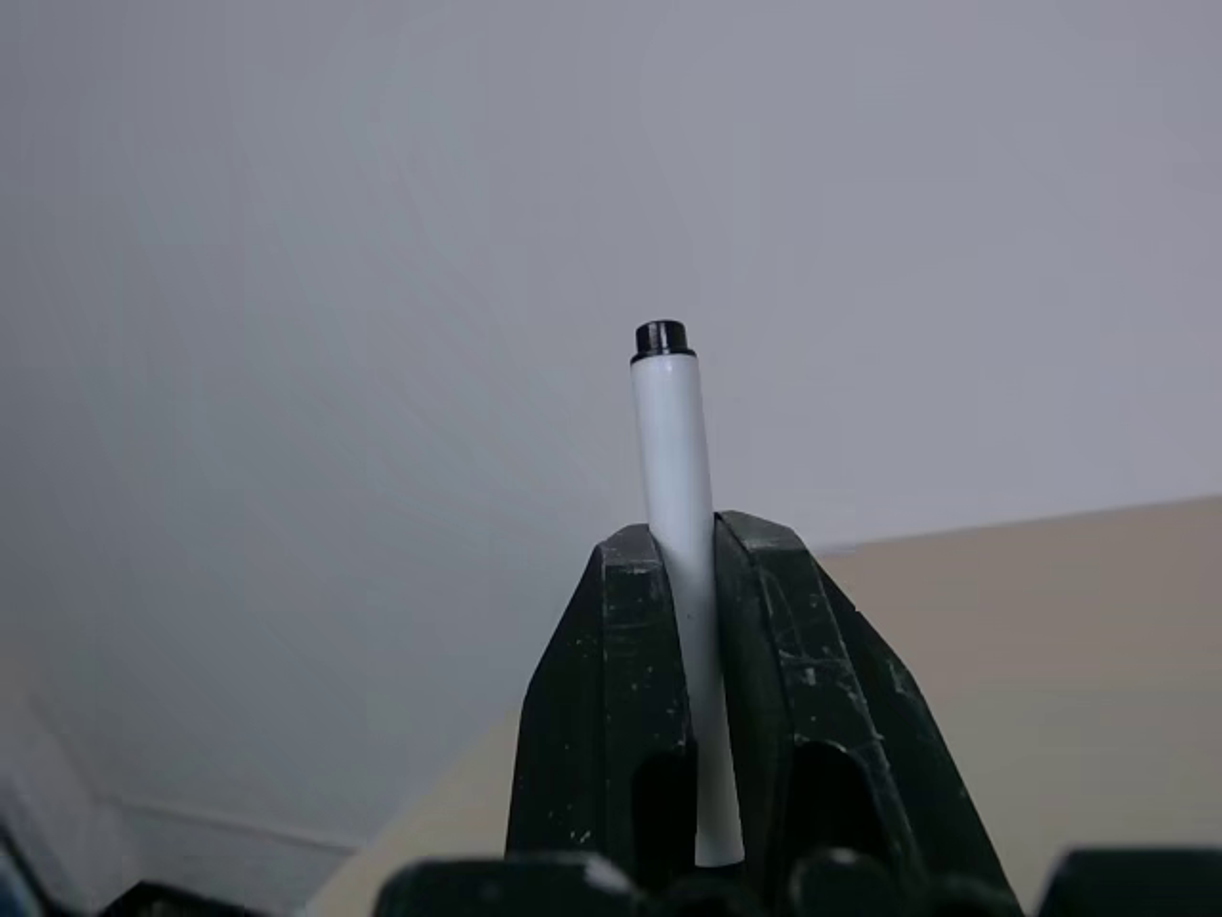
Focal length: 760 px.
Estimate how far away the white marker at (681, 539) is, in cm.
8.9
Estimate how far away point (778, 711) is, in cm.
6.1
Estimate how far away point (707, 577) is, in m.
0.088
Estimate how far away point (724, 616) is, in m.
0.084
